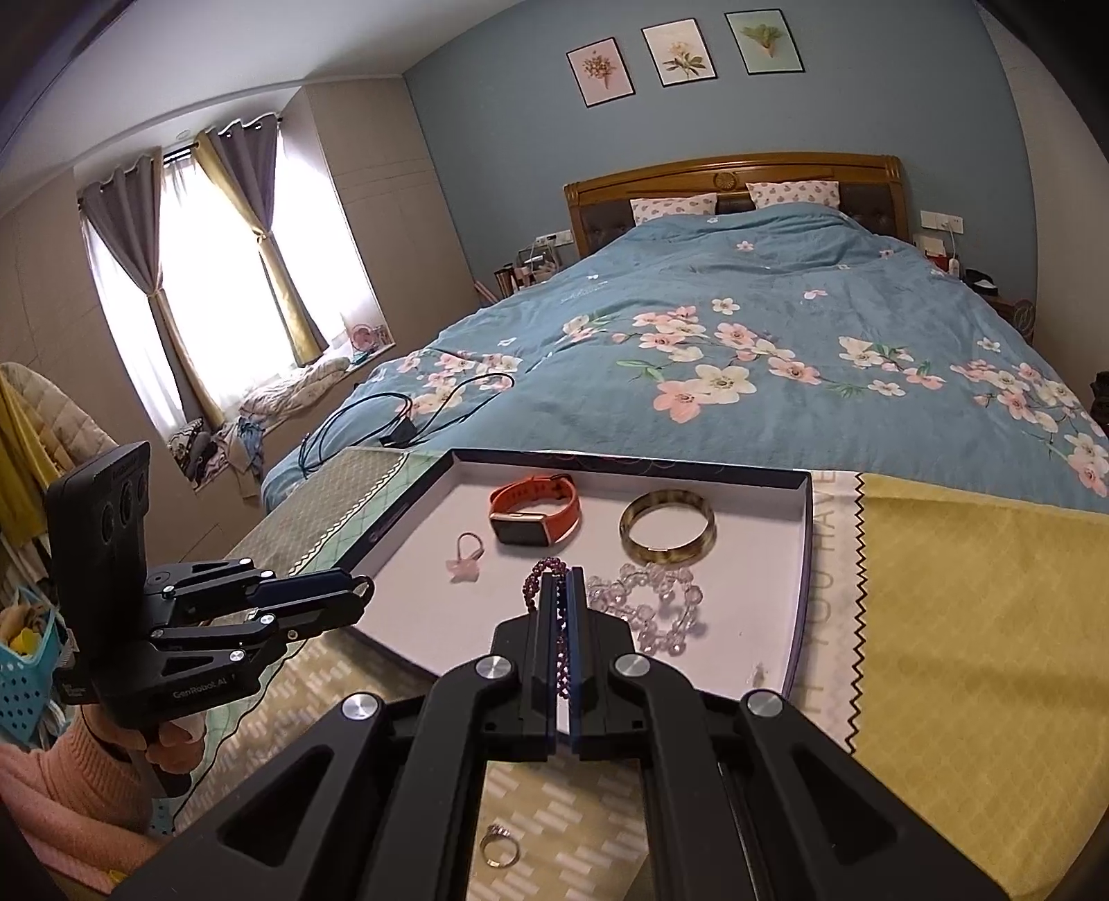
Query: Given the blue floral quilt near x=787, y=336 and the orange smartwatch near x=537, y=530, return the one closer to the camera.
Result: The orange smartwatch is closer.
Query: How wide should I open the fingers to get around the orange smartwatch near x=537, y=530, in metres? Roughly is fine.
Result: Just about 0.06 metres.
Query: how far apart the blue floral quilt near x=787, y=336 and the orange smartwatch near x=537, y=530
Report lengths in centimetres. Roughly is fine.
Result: Estimated: 65 centimetres.
